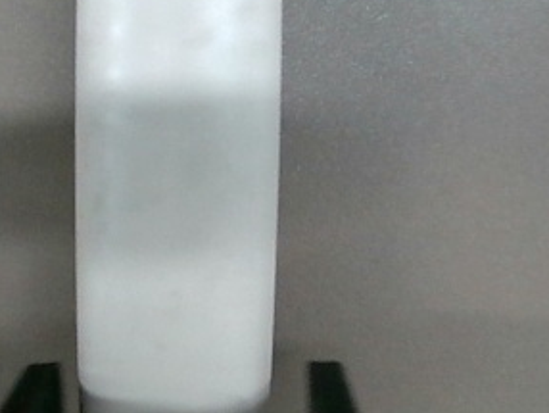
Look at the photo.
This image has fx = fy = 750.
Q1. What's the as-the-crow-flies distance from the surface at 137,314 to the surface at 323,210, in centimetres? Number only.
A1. 6.5

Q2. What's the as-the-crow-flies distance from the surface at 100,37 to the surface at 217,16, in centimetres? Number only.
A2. 2.1

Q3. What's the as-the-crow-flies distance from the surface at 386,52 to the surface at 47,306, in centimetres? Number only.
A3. 10.6

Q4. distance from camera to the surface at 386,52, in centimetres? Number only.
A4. 18.2

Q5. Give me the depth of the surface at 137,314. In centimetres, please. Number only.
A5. 13.9

